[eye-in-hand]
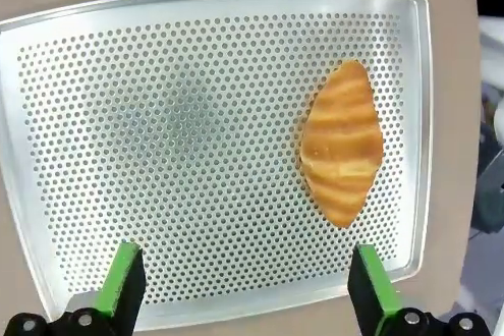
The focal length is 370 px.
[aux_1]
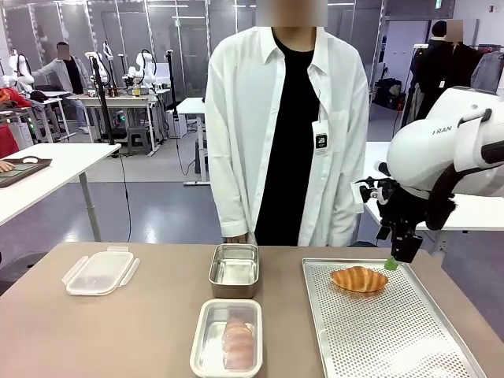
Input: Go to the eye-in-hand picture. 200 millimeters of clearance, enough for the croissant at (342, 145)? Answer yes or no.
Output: Yes.
